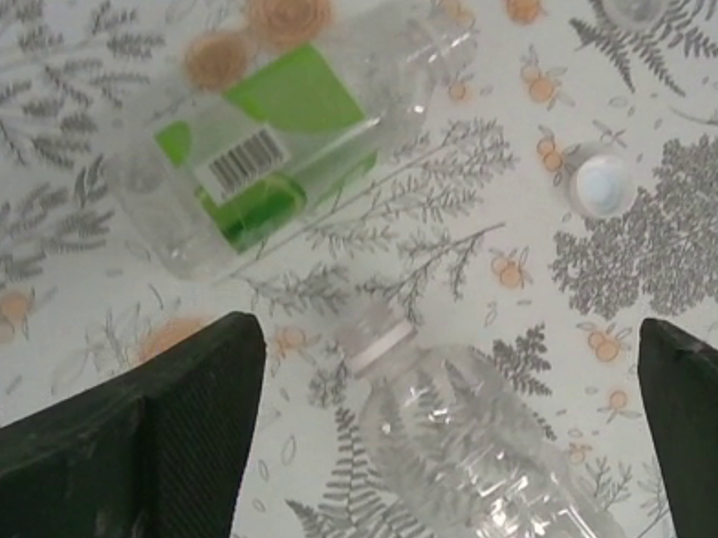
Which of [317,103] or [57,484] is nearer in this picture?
[57,484]

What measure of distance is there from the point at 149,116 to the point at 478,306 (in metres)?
0.176

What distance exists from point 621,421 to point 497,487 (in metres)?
0.069

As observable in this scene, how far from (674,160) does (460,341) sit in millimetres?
146

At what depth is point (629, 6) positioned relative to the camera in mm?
355

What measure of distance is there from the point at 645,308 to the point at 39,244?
0.928 feet

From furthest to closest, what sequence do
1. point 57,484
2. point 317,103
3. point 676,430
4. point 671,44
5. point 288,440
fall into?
point 671,44 > point 288,440 > point 317,103 > point 676,430 > point 57,484

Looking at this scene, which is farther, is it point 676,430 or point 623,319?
point 623,319

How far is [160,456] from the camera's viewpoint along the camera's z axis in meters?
0.104

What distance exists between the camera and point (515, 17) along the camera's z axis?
1.153 feet

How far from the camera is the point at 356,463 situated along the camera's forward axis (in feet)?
1.082

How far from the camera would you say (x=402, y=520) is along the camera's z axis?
329 millimetres

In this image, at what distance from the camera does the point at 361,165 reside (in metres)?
0.302

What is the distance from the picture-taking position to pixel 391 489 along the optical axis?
0.330m

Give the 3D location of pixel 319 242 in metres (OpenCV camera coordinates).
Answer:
(-0.017, -0.013, 0.337)

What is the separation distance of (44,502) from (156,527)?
0.029 m

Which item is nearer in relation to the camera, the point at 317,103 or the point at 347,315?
the point at 317,103

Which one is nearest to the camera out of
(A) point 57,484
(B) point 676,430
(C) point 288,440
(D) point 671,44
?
(A) point 57,484

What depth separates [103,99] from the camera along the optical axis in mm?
337

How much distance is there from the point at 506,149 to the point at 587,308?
88 millimetres

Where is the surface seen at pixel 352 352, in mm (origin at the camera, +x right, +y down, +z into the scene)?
(-2, 38, 334)

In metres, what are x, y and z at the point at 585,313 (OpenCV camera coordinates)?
(0.110, 0.022, 0.341)

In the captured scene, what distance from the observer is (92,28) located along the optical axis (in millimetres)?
339
